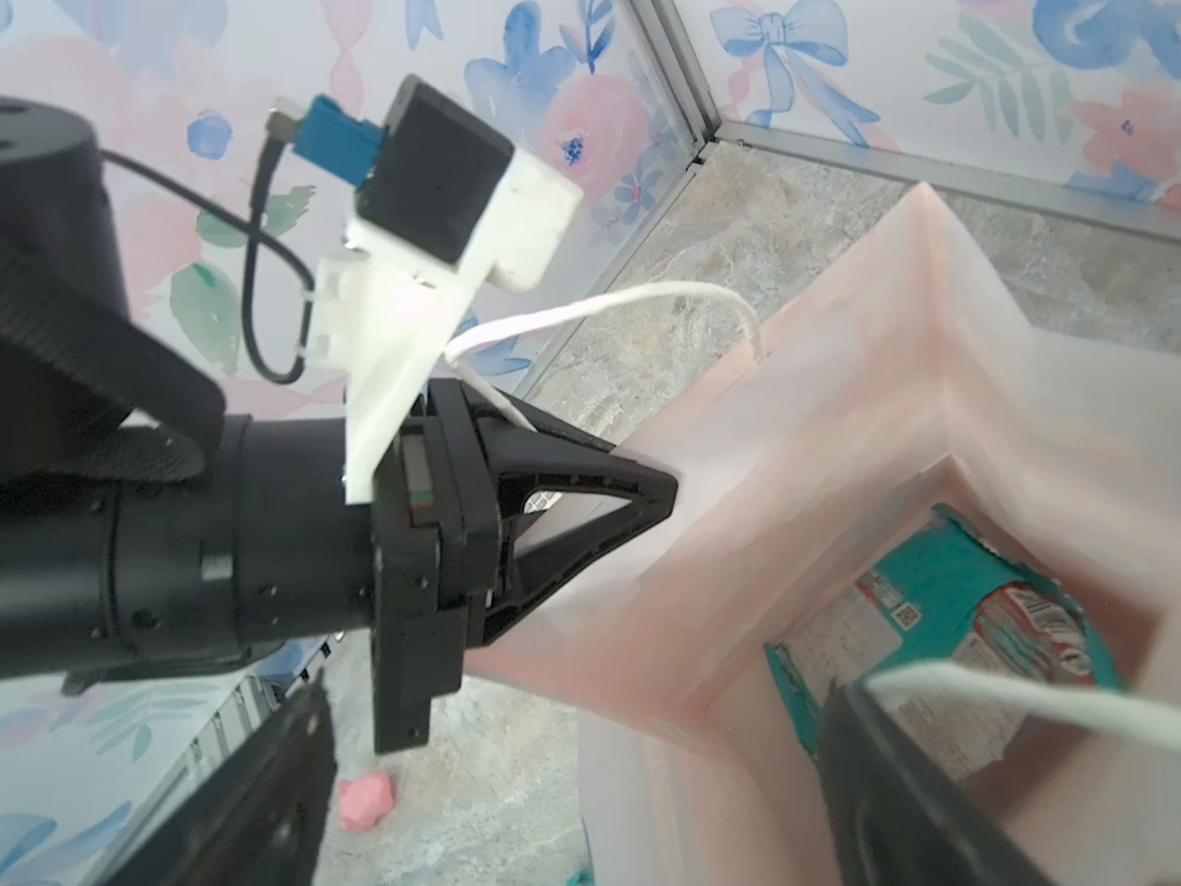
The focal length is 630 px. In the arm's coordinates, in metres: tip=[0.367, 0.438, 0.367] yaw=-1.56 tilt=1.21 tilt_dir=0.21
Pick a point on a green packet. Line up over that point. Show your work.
Green packet: pixel (944, 603)
Where the gripper would land: (892, 857)
Error right in the picture ≈ 0.062 m
Error up in the picture ≈ 0.096 m
Picture right, in the arm's axes = (cos(yaw), sin(yaw)) = (cos(-1.56), sin(-1.56)) = (0.011, -1.000)
Picture up, in the arm's axes = (-sin(yaw), cos(yaw)) = (1.000, 0.011)
Move = error right × picture right + error up × picture up = 0.062 × (0.011, -1.000) + 0.096 × (1.000, 0.011) = (0.097, -0.061) m
Goal = tip + move = (0.367, 0.438) + (0.097, -0.061) = (0.464, 0.377) m
Length of the move = √(0.097² + (-0.061)²) = 0.115 m
Lined up to begin with (within 0.02 m)? 0.115 ≥ 0.02, so no
